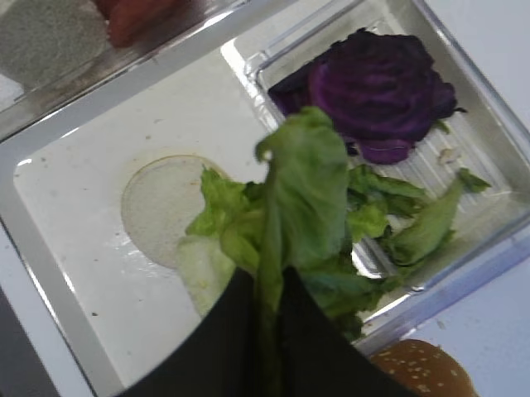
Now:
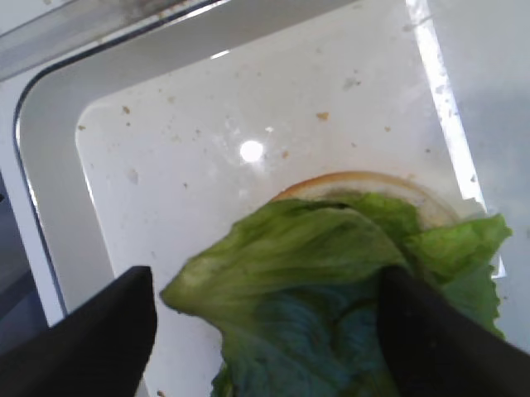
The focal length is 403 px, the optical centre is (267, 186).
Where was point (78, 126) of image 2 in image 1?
[14, 175]
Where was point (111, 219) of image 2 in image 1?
[44, 222]
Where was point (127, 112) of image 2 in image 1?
[44, 161]
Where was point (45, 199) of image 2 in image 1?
[4, 213]
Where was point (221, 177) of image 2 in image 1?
[104, 179]
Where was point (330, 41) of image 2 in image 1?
[144, 104]
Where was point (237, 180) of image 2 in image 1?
[113, 179]
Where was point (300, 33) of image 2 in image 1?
[128, 103]
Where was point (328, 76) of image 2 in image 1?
[146, 119]
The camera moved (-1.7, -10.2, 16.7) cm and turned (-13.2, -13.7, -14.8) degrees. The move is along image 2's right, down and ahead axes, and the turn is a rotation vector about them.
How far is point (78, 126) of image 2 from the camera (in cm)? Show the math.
Match in image 1: (14, 175)
Lens distortion: small
Corrected for the turn = (14, 175) rotated by (13.2, 13.7, 14.8) degrees = (145, 37)
Shift in y = 37 - 126 = -89 px
Pixels from centre = 37 - 186 = -149 px
Depth = (focal length * move down - pixels from centre * move ahead) / shift = (403 * (-10.2) - (-149) * 16.7) / (-89) = (-4110.6 - (-2488.3)) / (-89) = -1622.3 / (-89) = 18.2 cm
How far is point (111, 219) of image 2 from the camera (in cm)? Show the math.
Match in image 1: (44, 222)
Lens distortion: small
Corrected for the turn = (44, 222) rotated by (13.2, 13.7, 14.8) degrees = (163, 88)
Shift in y = 88 - 219 = -131 px
Pixels from centre = 88 - 186 = -98 px
Depth = (focal length * move down - pixels from centre * move ahead) / shift = (403 * (-10.2) - (-98) * 16.7) / (-131) = (-4110.6 - (-1636.6)) / (-131) = -2474 / (-131) = 18.9 cm
